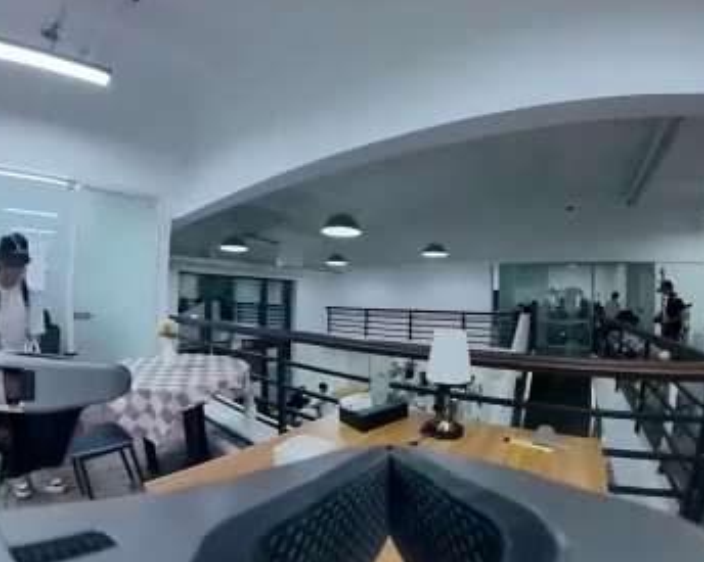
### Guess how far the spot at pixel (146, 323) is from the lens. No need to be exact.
330 centimetres.

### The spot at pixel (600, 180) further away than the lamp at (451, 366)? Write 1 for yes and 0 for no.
1

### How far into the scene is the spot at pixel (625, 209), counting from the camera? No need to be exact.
431 centimetres.

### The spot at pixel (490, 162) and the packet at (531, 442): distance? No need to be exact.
458 centimetres.

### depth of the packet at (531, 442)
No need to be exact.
87 centimetres.

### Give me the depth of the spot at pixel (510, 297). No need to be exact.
600 centimetres.

